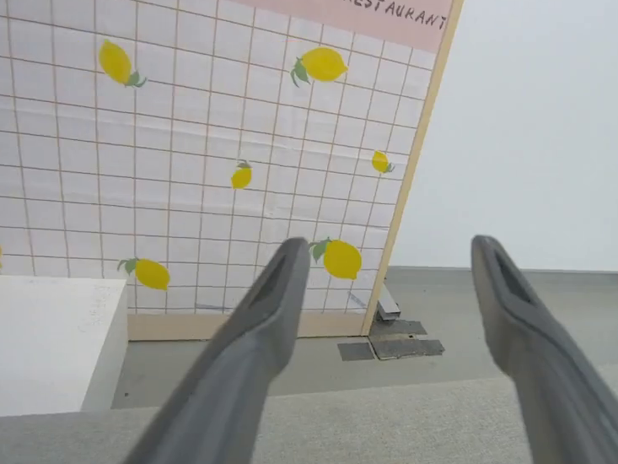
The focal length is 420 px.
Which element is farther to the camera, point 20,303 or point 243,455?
point 20,303

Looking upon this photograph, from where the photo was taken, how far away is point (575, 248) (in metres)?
1.184

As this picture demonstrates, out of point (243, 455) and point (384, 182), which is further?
point (384, 182)

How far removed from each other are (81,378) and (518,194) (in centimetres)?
101.8

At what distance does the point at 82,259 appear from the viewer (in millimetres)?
717

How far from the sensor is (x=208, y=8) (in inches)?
22.39

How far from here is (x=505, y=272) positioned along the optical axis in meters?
0.086

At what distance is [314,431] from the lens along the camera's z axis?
293 millimetres

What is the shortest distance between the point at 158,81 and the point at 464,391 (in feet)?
1.819

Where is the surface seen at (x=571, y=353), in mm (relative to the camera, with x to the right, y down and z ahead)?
(44, 21, 64)

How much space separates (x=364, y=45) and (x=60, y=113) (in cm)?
43.9

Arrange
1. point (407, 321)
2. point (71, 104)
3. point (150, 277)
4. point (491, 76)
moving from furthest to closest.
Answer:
point (407, 321)
point (491, 76)
point (150, 277)
point (71, 104)

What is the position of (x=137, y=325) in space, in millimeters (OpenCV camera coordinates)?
(-306, 168, 800)

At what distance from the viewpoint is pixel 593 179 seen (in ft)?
3.488

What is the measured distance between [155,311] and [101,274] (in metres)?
0.113

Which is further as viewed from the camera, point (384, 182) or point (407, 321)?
point (407, 321)

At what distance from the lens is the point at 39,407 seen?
0.520 m

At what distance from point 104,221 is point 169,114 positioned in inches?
7.98

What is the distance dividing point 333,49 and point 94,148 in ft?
1.234

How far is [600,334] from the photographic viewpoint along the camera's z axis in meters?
1.104

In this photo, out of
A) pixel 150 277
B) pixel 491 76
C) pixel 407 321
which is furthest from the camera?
pixel 407 321

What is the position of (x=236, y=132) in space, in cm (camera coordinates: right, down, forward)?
(-10.9, -15.5, 65.5)

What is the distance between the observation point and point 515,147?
0.969 metres
